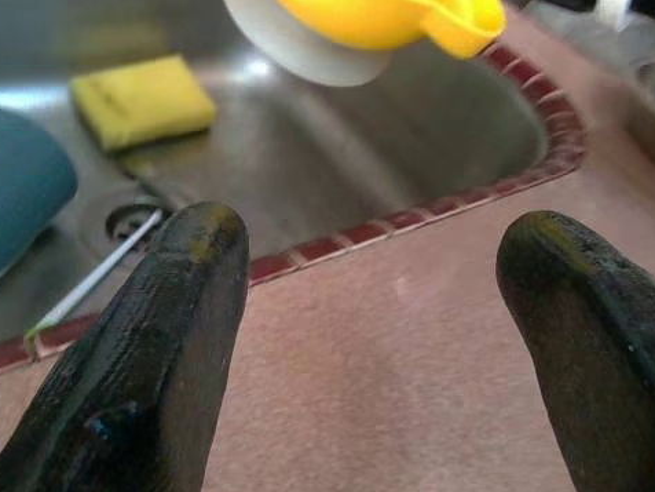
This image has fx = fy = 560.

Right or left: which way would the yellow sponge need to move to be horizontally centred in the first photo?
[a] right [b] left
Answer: a
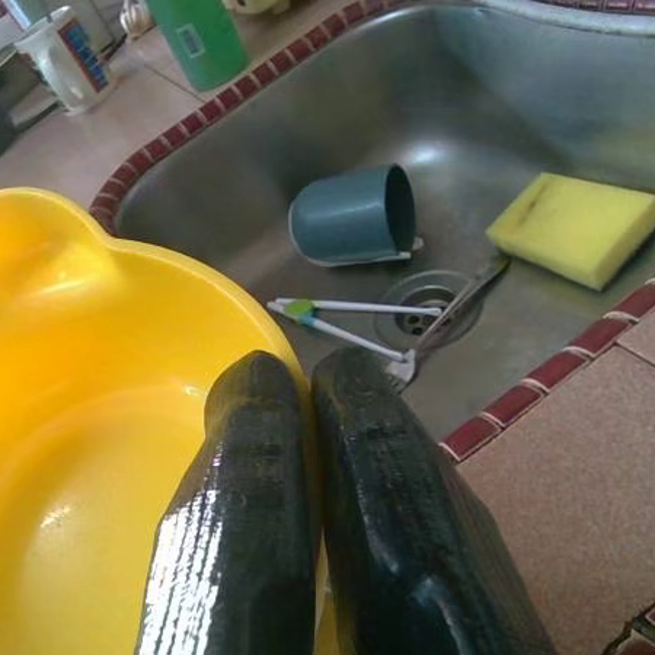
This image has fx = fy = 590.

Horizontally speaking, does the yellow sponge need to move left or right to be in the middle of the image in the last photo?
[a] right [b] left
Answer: b
